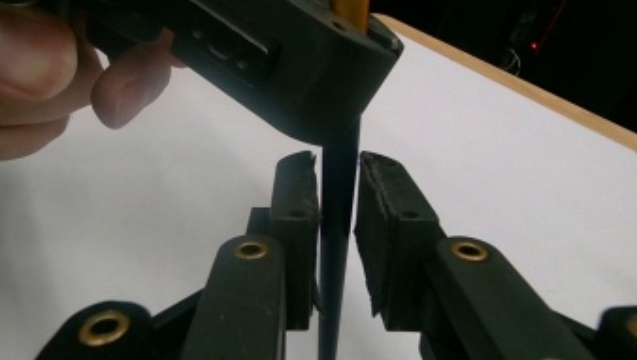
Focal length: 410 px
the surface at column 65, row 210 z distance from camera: 0.209 m
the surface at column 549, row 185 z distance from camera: 0.303 m
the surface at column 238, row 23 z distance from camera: 0.073 m
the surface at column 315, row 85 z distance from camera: 0.074 m
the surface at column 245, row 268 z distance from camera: 0.062 m
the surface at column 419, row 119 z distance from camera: 0.348 m
